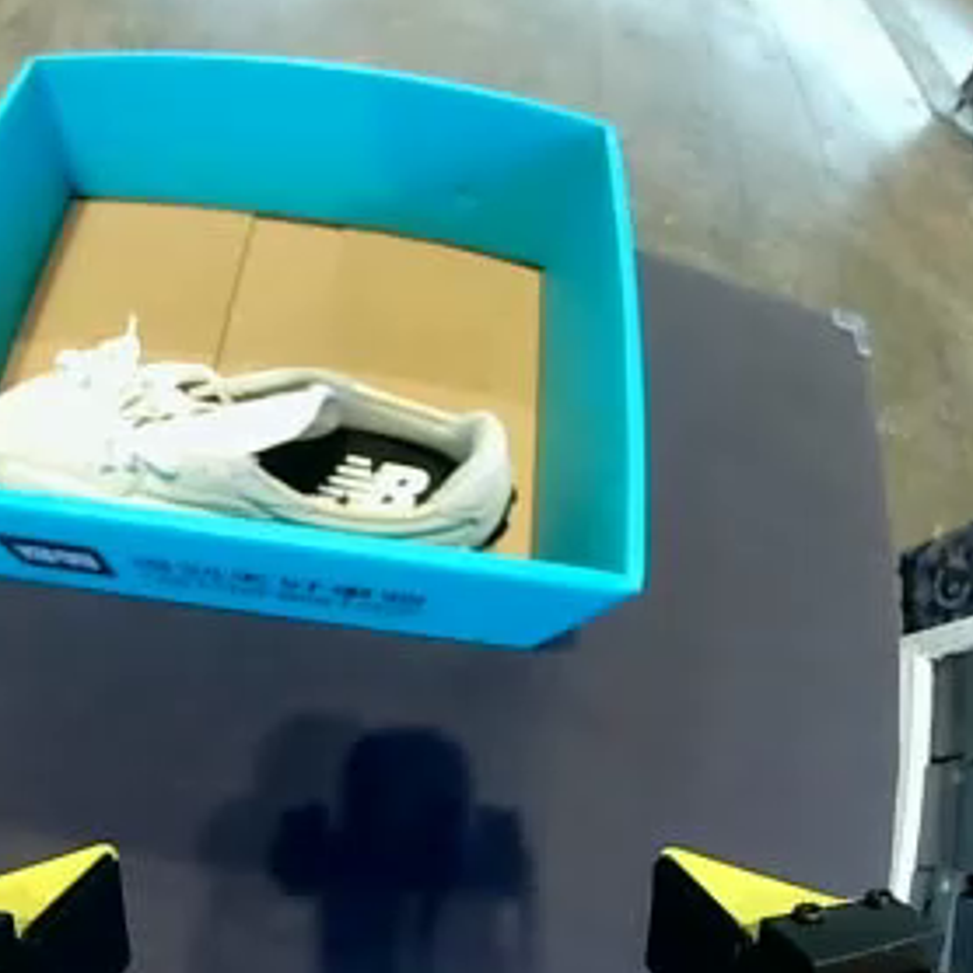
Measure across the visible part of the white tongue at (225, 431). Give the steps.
True span ≈ 8.5 cm
Edges: (150, 448), (331, 409)
Span in the image = √((331 − 150)² + (448 − 409)²) = 185 px
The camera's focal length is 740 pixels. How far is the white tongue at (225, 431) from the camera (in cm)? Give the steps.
Depth = focal length × true span / span in the image = 740 × 8.5 / 185 = 34.0 cm
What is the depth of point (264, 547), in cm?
29.1
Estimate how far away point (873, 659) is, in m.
0.472
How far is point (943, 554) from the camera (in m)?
1.271
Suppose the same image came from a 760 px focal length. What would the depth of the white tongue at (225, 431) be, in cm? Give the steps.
Depth = focal length × true span / span in the image = 760 × 8.5 / 185 = 34.9 cm
